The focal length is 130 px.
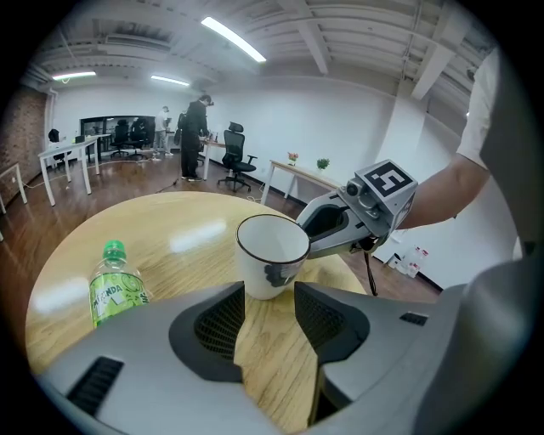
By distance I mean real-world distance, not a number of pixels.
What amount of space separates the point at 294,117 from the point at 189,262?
284.8 centimetres

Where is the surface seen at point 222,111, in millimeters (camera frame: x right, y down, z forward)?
(-1381, -2945, 2927)

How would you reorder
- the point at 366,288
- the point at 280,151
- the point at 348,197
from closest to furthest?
the point at 348,197 → the point at 366,288 → the point at 280,151

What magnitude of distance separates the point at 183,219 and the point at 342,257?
5.860 ft

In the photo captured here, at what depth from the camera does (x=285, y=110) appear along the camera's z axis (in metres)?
2.162

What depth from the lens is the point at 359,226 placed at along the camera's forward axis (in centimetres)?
14.6

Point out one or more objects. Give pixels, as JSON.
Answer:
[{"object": "mug", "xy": [269, 254]}]

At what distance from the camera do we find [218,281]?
0.500 ft

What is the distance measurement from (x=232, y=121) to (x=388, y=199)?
152.17 inches

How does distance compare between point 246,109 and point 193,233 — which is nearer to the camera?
point 193,233

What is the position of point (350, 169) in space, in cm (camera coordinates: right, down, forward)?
(136.6, -78.8, 193.1)

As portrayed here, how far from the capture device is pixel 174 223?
0.211 metres

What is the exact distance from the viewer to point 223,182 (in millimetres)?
2492

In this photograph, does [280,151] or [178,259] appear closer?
[178,259]

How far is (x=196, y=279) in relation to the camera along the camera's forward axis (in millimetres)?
144

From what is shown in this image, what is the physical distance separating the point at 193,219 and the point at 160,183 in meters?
2.272

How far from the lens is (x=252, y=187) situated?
2.763 m

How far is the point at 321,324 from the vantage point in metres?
0.072
